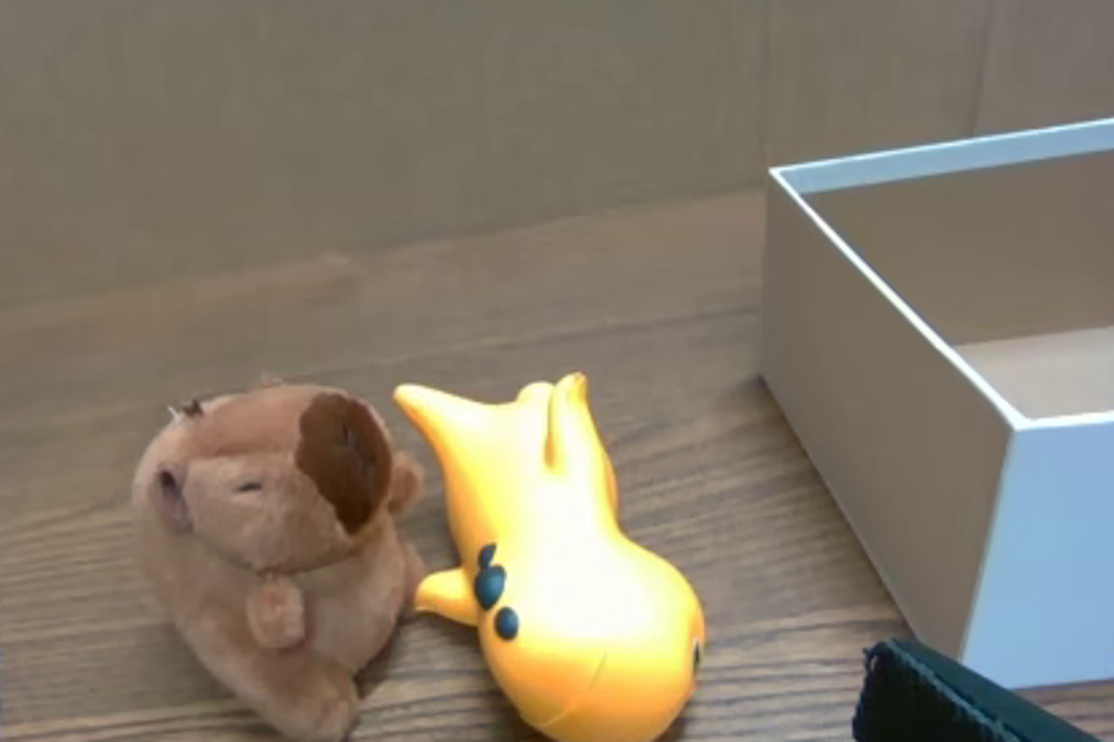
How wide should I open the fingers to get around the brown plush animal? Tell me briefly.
Just about 9.7 centimetres.
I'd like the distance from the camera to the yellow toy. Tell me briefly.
About 23.8 centimetres.
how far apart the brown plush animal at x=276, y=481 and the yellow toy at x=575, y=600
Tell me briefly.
Just about 8.9 centimetres.
